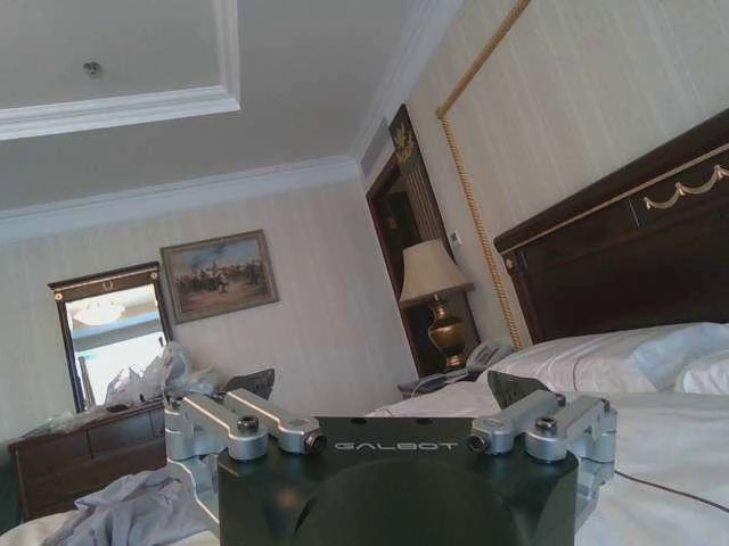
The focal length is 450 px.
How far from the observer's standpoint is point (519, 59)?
1.805 metres

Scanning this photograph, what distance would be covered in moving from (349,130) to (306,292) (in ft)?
4.472

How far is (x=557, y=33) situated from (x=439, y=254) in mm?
1167

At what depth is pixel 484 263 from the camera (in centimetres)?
240.4

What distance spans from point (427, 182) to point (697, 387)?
213.2 cm

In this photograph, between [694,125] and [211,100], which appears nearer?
[694,125]

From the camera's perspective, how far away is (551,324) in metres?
1.923

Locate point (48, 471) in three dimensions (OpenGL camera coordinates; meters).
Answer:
(-1.832, -1.157, -2.608)

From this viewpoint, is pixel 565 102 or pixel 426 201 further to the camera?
pixel 426 201

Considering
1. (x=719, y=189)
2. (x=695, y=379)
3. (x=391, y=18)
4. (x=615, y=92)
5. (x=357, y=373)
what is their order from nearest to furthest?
1. (x=695, y=379)
2. (x=719, y=189)
3. (x=615, y=92)
4. (x=391, y=18)
5. (x=357, y=373)

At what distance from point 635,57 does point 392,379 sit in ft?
9.387

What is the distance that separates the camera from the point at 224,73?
2.631 m

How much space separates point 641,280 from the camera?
4.741ft

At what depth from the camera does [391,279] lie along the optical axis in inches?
151.12

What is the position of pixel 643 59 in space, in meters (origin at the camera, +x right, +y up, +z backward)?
(0.854, 0.651, -1.323)

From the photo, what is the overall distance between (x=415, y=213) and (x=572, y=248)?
1.461 m

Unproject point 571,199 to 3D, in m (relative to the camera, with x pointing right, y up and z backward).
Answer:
(0.784, 0.283, -1.635)

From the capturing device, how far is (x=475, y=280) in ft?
8.325

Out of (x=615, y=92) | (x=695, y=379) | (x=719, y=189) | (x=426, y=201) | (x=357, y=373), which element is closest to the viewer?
(x=695, y=379)

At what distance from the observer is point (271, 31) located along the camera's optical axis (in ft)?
7.418

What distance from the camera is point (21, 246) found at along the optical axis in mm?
3259

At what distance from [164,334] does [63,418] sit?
81.3 centimetres

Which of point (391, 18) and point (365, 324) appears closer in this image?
point (391, 18)
